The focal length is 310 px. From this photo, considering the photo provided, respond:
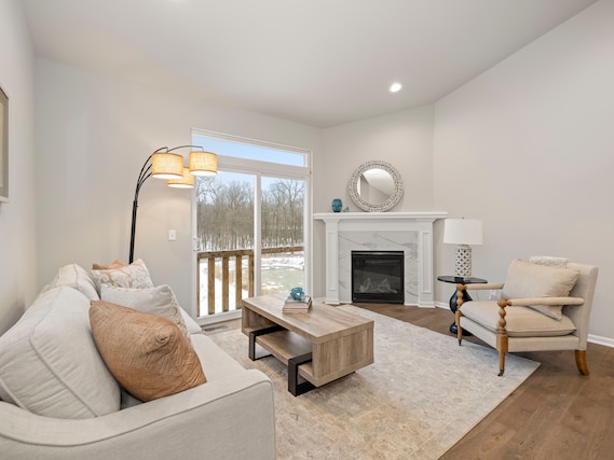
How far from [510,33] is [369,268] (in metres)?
3.38

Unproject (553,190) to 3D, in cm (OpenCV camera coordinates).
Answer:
(273, -44, 339)

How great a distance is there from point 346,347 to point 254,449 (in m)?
1.25

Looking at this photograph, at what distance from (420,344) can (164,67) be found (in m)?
3.78

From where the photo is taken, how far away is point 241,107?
406 centimetres

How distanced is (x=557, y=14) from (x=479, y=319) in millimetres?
3196

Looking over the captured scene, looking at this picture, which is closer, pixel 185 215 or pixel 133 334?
pixel 133 334

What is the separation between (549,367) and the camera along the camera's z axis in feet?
8.46

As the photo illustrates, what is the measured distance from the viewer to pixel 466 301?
3342 mm

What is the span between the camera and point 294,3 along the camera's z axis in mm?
2501

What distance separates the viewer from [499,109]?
12.6 feet

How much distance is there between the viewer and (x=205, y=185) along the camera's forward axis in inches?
153

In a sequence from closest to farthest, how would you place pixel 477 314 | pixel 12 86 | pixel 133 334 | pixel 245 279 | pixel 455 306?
pixel 133 334
pixel 12 86
pixel 477 314
pixel 455 306
pixel 245 279

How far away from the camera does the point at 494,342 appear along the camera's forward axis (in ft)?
8.27

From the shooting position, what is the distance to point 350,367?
2267 millimetres

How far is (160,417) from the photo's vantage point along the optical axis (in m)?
0.98

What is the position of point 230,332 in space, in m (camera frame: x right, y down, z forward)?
(-0.88, 1.17, 3.53)

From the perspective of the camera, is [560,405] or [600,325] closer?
[560,405]

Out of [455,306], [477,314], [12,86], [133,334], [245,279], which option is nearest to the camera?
[133,334]

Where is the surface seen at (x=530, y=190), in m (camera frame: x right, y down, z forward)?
(2.61, -0.47, 3.57)

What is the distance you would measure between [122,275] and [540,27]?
470 cm

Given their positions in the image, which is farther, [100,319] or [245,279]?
[245,279]

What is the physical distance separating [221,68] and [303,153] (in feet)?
6.50
